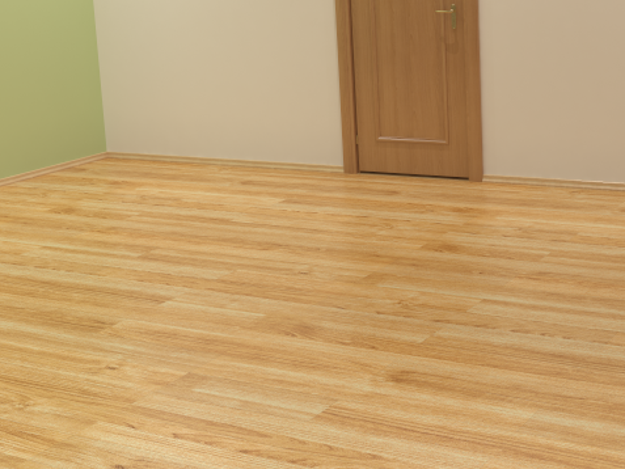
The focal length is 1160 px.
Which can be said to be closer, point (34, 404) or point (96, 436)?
point (96, 436)

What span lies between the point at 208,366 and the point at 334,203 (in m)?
2.74

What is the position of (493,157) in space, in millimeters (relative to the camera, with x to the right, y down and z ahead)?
(1149, -488, 7348)

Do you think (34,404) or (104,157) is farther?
(104,157)

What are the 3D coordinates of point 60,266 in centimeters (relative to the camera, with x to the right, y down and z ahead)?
(-129, 16, 599)

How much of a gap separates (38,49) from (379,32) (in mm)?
2553

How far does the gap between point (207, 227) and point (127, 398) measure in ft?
8.35

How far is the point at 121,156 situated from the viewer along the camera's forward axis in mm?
9015

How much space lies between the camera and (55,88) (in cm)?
857

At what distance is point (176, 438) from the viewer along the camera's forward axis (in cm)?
383

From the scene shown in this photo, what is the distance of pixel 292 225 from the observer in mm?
6561

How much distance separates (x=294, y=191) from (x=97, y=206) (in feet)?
4.09

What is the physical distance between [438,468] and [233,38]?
5.23 meters

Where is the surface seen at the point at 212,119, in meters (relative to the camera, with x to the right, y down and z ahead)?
(-0.73, -0.84, 8.47)

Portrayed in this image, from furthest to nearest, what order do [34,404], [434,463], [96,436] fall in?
[34,404]
[96,436]
[434,463]

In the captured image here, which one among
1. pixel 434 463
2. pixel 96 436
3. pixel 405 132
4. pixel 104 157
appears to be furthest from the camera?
pixel 104 157

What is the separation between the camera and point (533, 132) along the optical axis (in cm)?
716

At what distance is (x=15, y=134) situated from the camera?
326 inches

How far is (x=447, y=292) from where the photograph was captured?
5178 mm

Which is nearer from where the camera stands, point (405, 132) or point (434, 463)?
point (434, 463)

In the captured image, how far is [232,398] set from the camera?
4123 millimetres

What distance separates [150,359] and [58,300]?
1019 millimetres

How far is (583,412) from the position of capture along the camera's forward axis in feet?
12.6
